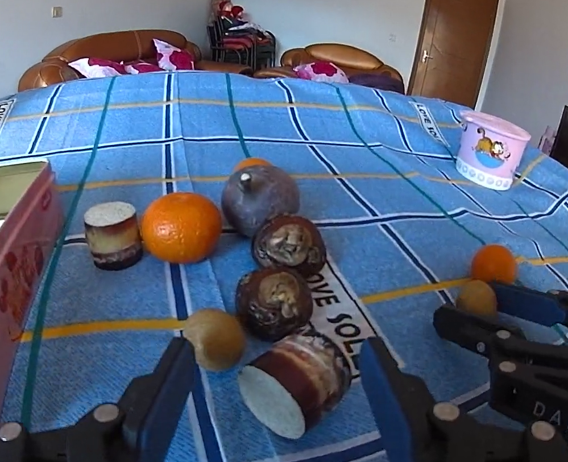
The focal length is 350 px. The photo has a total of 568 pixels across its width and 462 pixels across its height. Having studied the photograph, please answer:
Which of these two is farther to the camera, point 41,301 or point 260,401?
point 41,301

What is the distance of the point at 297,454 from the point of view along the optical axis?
108mm

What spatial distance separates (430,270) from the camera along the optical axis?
219 mm

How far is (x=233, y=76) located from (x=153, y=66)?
96.46 inches

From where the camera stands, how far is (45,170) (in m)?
0.18

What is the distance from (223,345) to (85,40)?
285.6cm

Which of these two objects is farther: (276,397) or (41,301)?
(41,301)

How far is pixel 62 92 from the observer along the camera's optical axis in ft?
1.17

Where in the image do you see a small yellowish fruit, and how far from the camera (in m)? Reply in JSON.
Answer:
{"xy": [214, 339], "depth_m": 0.133}

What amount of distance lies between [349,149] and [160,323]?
1.002 ft

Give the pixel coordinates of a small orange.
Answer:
(251, 162)

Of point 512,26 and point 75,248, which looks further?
point 512,26

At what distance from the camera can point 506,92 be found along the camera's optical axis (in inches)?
121.57

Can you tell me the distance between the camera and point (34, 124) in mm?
317

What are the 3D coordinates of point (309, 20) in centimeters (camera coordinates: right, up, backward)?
(31.6, 254.3, -364.4)

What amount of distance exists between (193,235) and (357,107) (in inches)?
14.11

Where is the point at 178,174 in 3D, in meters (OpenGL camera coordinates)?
(-0.091, 0.049, -0.288)

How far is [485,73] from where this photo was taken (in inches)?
134.96

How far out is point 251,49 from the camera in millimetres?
3465

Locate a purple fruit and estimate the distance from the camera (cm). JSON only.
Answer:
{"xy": [259, 200], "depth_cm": 20.2}
